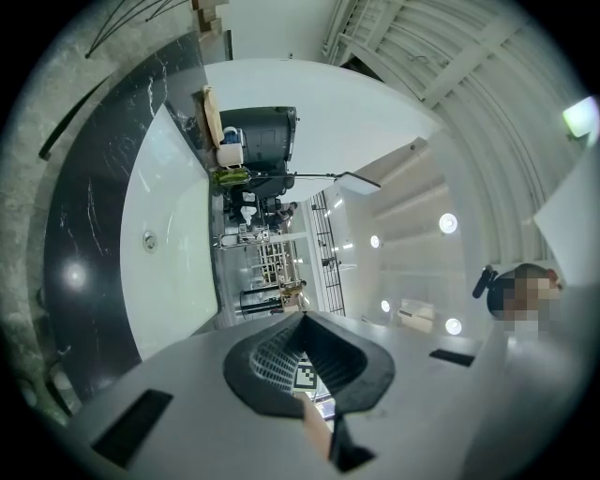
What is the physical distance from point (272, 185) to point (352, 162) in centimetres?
209.4

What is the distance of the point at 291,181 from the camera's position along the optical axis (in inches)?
75.23

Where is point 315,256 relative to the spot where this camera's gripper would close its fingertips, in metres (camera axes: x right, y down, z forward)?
(0.528, 0.616, 6.019)

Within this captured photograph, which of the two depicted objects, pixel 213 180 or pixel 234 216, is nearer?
pixel 213 180

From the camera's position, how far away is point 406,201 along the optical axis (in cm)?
463.9

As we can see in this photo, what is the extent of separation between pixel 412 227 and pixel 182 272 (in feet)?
20.153

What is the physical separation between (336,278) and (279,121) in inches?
246.63

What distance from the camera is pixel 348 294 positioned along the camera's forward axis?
21.856ft

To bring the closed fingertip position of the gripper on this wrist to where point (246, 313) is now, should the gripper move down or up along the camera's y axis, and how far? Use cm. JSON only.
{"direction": "down", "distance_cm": 135.8}

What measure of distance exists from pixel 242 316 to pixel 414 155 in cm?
701.4

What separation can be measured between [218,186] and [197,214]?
0.203 meters

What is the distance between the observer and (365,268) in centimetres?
620.8

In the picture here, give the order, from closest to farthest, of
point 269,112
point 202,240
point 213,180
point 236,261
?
point 202,240
point 213,180
point 269,112
point 236,261

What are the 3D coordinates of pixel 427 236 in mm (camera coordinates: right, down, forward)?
(4276, -156, 3957)

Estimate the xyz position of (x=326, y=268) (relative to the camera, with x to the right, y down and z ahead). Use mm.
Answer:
(1064, 1247, 6272)

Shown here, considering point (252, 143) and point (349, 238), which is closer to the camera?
point (252, 143)

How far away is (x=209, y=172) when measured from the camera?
405 millimetres

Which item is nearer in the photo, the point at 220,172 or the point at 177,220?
the point at 177,220

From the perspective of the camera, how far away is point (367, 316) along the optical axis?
6303mm

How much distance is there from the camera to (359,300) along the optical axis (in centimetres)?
639.4

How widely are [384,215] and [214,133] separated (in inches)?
257.03

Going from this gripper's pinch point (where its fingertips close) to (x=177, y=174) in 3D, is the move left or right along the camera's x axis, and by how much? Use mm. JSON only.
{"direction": "left", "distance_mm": 300}

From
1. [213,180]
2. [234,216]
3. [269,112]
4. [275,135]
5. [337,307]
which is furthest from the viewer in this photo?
[337,307]

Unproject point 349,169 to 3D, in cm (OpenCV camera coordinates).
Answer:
(111.2, -174.7, 310.9)

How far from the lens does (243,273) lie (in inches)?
118.69

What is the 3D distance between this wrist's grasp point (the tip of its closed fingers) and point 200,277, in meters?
0.352

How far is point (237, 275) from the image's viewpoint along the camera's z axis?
8.340 ft
